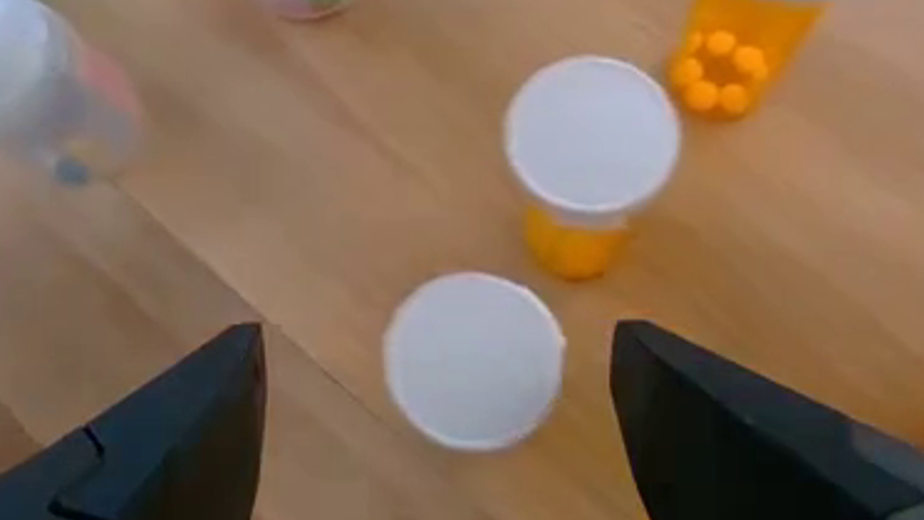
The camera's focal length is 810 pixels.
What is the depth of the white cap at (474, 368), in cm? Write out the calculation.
Real size: about 2.5 cm
Endpoints: (474, 273), (474, 449)
Size in pixels = 449 - 273 = 176 px
Depth = focal length * real size / size in pixels = 810 * 2.5 / 176 = 11.5 cm
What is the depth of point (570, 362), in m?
0.17
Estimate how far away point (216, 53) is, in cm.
20.9
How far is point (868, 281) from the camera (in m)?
0.16
